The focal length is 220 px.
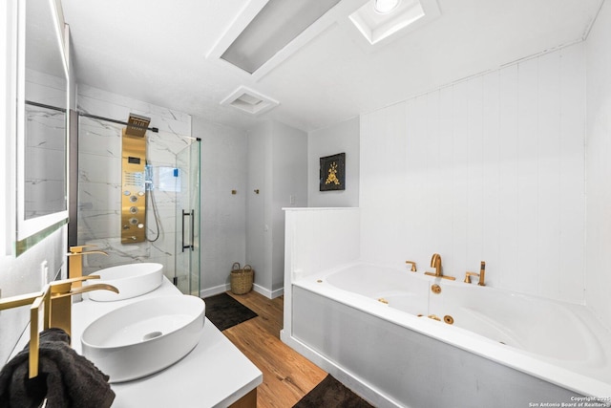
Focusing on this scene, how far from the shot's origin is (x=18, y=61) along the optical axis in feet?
1.44

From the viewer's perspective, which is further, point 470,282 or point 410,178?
point 410,178

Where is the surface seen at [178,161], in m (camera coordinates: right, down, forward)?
(-1.07, -0.36, 1.85)

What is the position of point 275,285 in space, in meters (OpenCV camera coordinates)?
(-0.41, 1.10, 2.98)

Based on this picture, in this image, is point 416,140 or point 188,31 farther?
point 416,140

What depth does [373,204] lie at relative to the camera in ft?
8.62

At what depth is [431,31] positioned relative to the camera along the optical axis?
4.65ft

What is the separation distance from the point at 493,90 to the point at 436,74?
1.57 feet

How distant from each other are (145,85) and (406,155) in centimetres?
269

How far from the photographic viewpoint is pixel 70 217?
1342 mm

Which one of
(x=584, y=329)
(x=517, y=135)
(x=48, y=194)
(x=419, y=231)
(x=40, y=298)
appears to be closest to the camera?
(x=40, y=298)

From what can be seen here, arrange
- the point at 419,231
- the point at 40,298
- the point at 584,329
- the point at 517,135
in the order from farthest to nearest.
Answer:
the point at 419,231 > the point at 517,135 > the point at 584,329 > the point at 40,298

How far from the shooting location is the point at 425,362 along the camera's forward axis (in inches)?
49.7

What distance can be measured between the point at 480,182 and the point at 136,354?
2.46 meters

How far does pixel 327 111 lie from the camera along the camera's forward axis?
8.73 ft

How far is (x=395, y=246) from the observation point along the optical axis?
7.98ft

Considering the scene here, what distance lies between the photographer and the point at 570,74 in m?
1.55

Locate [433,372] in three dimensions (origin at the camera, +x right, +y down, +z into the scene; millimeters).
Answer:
(718, 939, 1229)

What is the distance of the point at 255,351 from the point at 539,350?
2083mm

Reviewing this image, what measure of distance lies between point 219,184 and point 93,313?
2.23m

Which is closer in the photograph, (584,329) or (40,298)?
(40,298)

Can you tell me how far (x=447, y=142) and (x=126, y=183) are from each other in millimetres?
2784

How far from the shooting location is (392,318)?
1.40 meters
